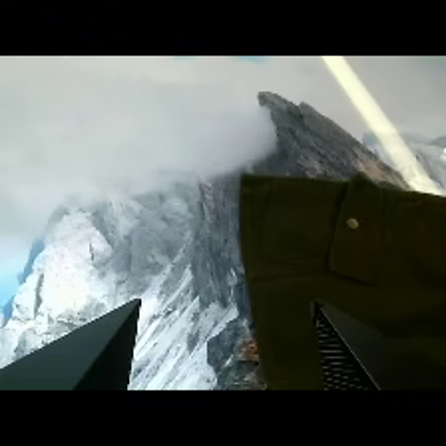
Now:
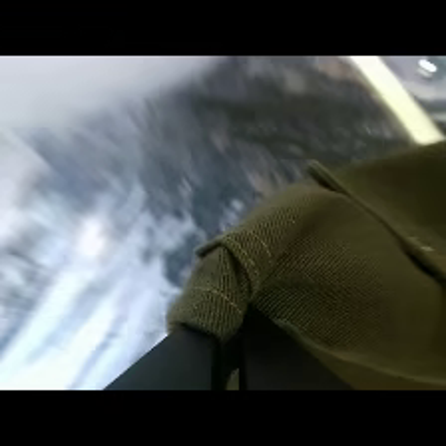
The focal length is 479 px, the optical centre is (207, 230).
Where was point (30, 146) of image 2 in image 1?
[93, 225]
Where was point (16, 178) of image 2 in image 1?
[77, 254]
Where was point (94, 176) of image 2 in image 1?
[150, 260]
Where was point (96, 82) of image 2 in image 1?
[159, 170]
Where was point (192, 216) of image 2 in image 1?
[239, 310]
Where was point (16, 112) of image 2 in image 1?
[84, 191]
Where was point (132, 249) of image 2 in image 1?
[179, 338]
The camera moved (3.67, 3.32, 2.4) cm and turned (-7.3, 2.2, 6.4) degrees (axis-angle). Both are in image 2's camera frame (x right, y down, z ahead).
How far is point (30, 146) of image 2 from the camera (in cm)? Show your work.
Same point in image 1: (93, 225)
Lens distortion: small
Without the rotation = (93, 225) rotated by (7.3, -2.2, -6.4) degrees = (69, 177)
Parallax in x = 69 - 30 = 39 px
Pixels from centre = 69 - 207 = -138 px
Depth = (focal length · move right - pixels from centre · move ahead) / parallax = (479 · 3.67 - (-138) · 2.4) / 39 = (1757.93 - (-331.2)) / 39 = 2089.13 / 39 = 53.6 cm
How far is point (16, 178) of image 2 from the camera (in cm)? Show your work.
Same point in image 1: (77, 254)
Lens distortion: small
Without the rotation = (77, 254) rotated by (7.3, -2.2, -6.4) degrees = (57, 208)
Parallax in x = 57 - 16 = 41 px
Pixels from centre = 57 - 207 = -150 px
Depth = (focal length · move right - pixels from centre · move ahead) / parallax = (479 · 3.67 - (-150) · 2.4) / 41 = (1757.93 - (-360)) / 41 = 2117.93 / 41 = 51.7 cm
